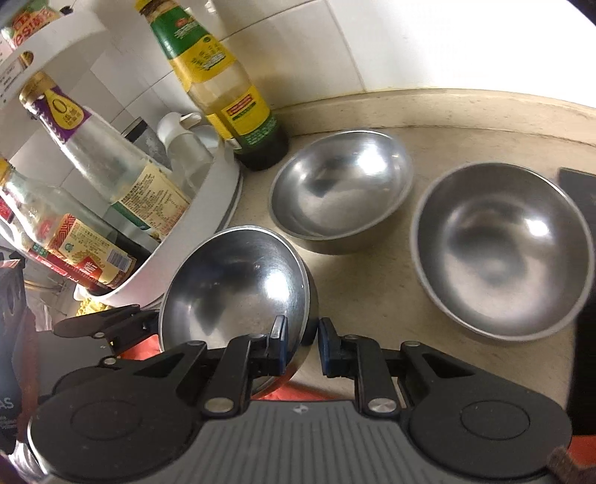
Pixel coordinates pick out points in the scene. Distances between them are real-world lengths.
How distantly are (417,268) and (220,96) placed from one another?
0.26 m

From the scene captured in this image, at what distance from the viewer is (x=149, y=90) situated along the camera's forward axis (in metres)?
0.36

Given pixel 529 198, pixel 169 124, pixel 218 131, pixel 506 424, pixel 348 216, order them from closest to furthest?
1. pixel 506 424
2. pixel 529 198
3. pixel 348 216
4. pixel 218 131
5. pixel 169 124

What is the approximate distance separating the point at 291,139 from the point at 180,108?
0.21 meters

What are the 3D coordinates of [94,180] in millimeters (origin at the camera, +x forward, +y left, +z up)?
(195, 186, 69)

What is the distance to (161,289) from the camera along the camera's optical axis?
0.894 feet

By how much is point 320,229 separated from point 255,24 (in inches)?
9.57

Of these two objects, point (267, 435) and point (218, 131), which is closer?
point (267, 435)

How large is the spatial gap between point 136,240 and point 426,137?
1.180 feet

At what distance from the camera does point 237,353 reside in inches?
3.18

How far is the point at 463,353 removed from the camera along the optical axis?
14.4 centimetres

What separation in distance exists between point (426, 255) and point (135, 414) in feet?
0.48

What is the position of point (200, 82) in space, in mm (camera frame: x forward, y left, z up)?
(231, 100, 177)

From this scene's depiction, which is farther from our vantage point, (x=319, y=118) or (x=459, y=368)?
(x=319, y=118)

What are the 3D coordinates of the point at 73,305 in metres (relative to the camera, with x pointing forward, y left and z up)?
(0.421, 0.456, -0.100)

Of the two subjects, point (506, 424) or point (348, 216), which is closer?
point (506, 424)

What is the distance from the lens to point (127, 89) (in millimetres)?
365

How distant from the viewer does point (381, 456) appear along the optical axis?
0.04m

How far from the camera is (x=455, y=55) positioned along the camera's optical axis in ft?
0.59

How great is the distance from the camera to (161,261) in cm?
25.4

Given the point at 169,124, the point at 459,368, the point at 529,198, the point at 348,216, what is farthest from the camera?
the point at 169,124

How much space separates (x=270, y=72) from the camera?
283 mm

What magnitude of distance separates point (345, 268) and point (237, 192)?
0.18 m
